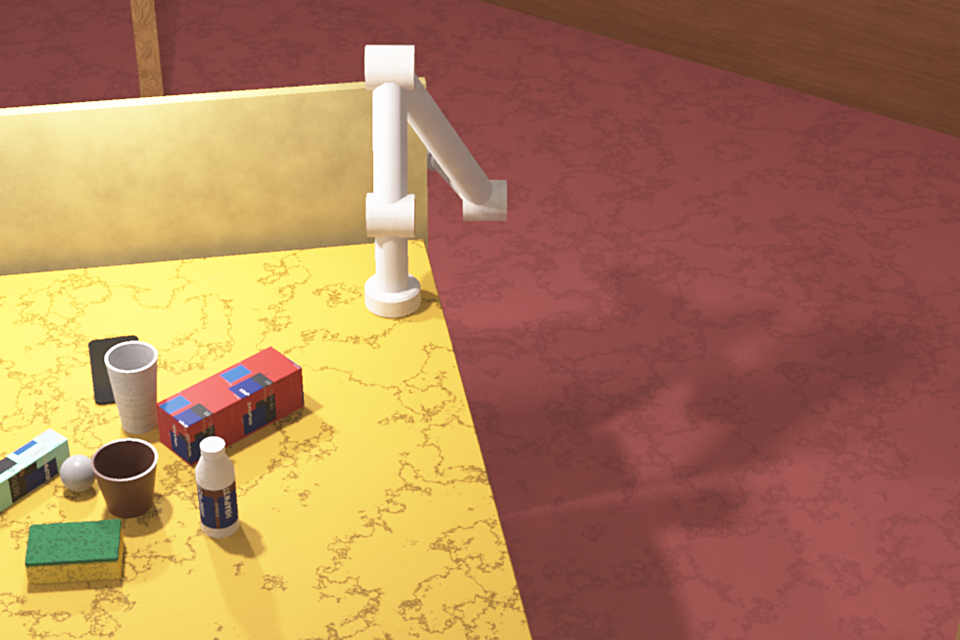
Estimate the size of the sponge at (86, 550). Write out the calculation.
True size ≈ 11.9 cm
Opposite edges: (25, 554), (122, 548)
Size in pixels = √((122 − 25)² + (554 − 548)²) = 97 px
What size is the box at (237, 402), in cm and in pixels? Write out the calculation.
True size ≈ 21.5 cm
Opposite edges: (160, 441), (301, 370)
Size in pixels = √((301 − 160)² + (441 − 370)²) = 158 px
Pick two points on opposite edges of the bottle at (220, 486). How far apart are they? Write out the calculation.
True size ≈ 4.9 cm
Opposite edges: (197, 489), (235, 485)
Size in pixels = √((235 − 197)² + (489 − 485)²) = 38 px
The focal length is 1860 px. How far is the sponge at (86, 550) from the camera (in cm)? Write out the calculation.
Depth = focal length × true size ÷ size in pixels = 1860 × 11.9 ÷ 97 = 228.2 cm
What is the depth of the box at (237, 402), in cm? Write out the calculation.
Depth = focal length × true size ÷ size in pixels = 1860 × 21.5 ÷ 158 = 253.1 cm
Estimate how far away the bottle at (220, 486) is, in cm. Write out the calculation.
Depth = focal length × true size ÷ size in pixels = 1860 × 4.9 ÷ 38 = 239.8 cm
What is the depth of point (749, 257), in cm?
410.1
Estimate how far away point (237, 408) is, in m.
2.527
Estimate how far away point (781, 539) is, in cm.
335.0
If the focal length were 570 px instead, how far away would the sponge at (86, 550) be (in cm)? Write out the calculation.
Depth = focal length × true size ÷ size in pixels = 570 × 11.9 ÷ 97 = 69.9 cm
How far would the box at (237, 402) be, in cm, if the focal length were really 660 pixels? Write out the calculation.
Depth = focal length × true size ÷ size in pixels = 660 × 21.5 ÷ 158 = 89.8 cm
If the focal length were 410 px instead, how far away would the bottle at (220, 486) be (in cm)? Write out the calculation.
Depth = focal length × true size ÷ size in pixels = 410 × 4.9 ÷ 38 = 52.9 cm
